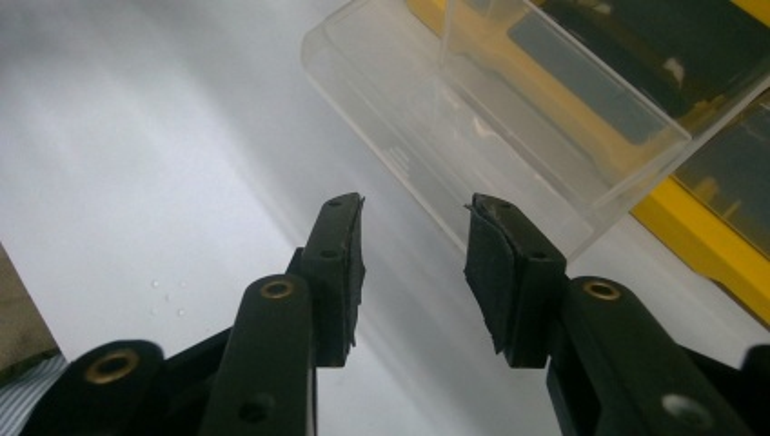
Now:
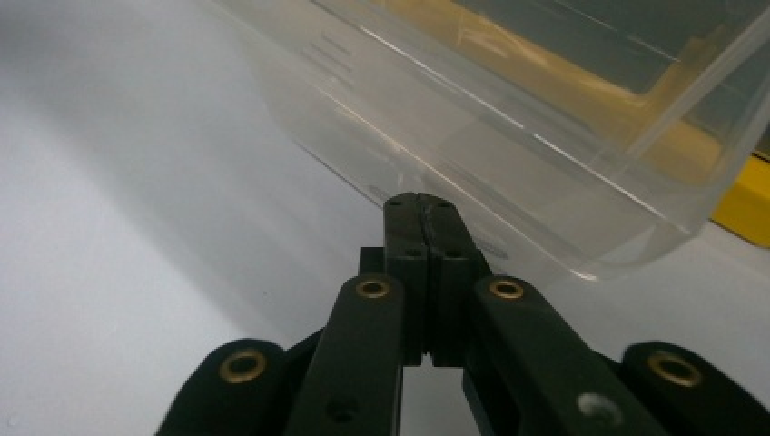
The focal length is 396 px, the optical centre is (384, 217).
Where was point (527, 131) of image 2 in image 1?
[545, 154]
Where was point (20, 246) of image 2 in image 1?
[185, 175]
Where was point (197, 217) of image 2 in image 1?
[297, 176]
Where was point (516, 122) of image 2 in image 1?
[539, 145]
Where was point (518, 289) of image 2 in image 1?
on the gripper
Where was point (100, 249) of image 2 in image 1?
[234, 187]
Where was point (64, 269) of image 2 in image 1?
[211, 196]
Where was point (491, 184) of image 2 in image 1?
[507, 190]
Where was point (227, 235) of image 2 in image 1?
[316, 192]
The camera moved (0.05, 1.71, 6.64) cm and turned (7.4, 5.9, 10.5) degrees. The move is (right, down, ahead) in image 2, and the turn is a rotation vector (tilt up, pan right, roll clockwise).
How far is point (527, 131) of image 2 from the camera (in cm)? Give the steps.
In image 1: (545, 154)
Lens distortion: small
Corrected for the turn = (545, 154) rotated by (-7.4, -5.9, -10.5) degrees = (489, 184)
Parallax in y = 184 - 131 = 53 px
Pixels from centre = 184 - 217 = -33 px
Depth = (focal length × move down - pixels from centre × move ahead) / parallax = (396 × 1.71 - (-33) × 6.64) / 53 = (677.16 - (-219.12)) / 53 = 896.28 / 53 = 16.9 cm
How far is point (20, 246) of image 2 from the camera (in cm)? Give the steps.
In image 1: (185, 175)
Lens distortion: small
Corrected for the turn = (185, 175) rotated by (-7.4, -5.9, -10.5) degrees = (131, 268)
Parallax in x = 131 - 20 = 111 px
Pixels from centre = 131 - 384 = -253 px
Depth = (focal length × move right - pixels from centre × move ahead) / parallax = (396 × 0.05 - (-253) × 6.64) / 111 = (19.8 - (-1679.92)) / 111 = 1699.72 / 111 = 15.3 cm
